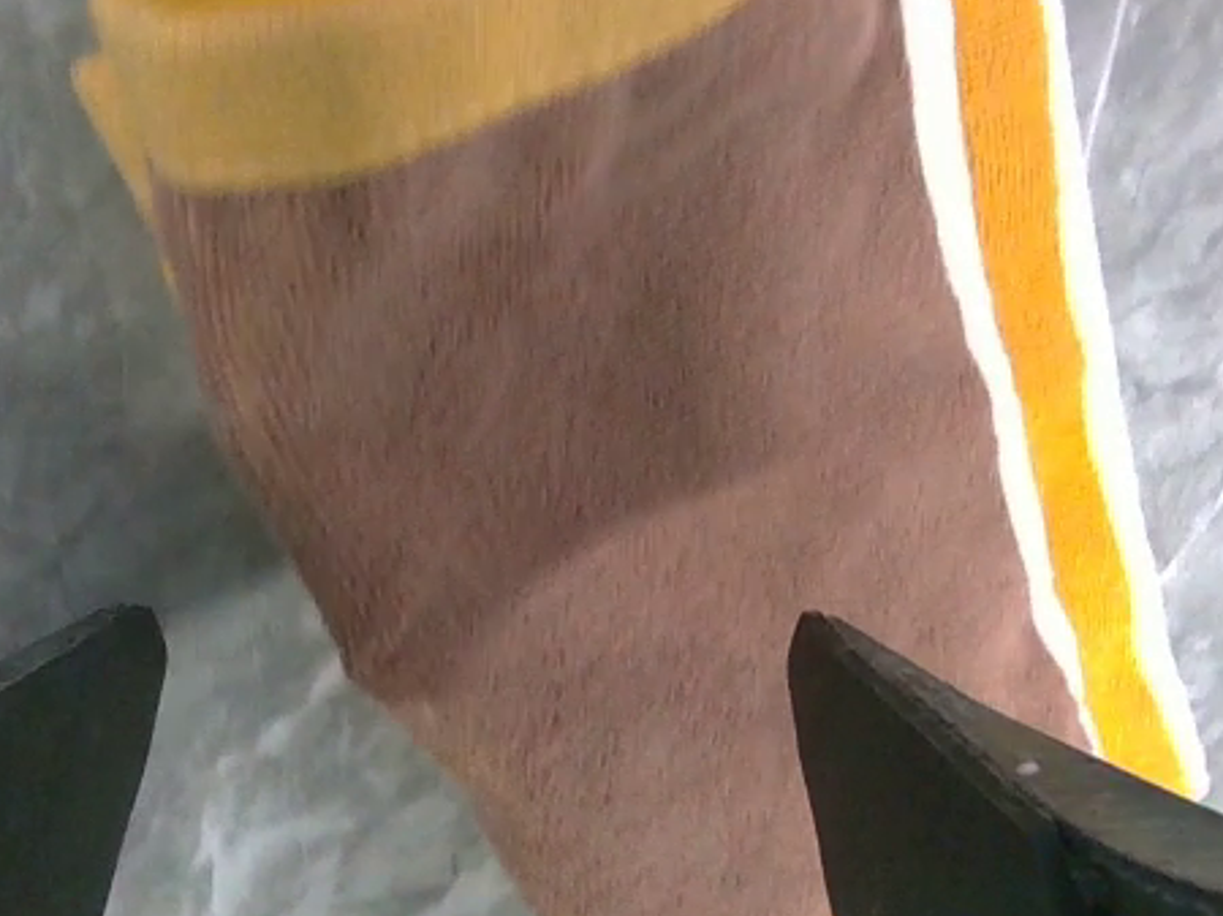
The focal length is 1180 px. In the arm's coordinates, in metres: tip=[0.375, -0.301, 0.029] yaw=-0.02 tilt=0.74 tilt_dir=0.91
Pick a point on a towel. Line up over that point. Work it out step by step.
Towel: pixel (661, 390)
Where the gripper would land: (468, 627)
Offset right in the picture ≈ 0.028 m
Offset up in the picture ≈ 0.029 m
Picture right, in the arm's axes = (cos(yaw), sin(yaw)) = (cos(-0.02), sin(-0.02)) = (1.000, -0.020)
Picture up, in the arm's axes = (-sin(yaw), cos(yaw)) = (0.020, 1.000)
Move = offset right * picture right + offset up * picture up = 0.028 * (1.000, -0.020) + 0.029 * (0.020, 1.000) = (0.029, 0.028) m
Target = tip + move = (0.375, -0.301) + (0.029, 0.028) = (0.404, -0.273) m
Distance to move = sqrt(0.029^2 + 0.028^2) = 0.040 m
Lined up already (within 0.02 m)? 0.040 >= 0.02, so no
